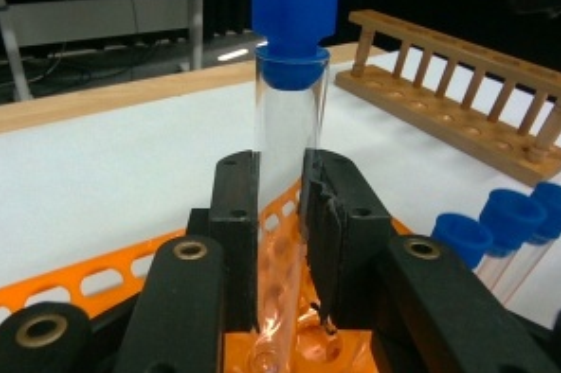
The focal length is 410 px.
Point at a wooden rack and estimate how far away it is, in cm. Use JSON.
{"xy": [520, 152], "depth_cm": 37.0}
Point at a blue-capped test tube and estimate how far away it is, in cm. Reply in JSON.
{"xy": [514, 214], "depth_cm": 12.6}
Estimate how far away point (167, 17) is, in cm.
178.7
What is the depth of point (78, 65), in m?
1.99
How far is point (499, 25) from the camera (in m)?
1.04
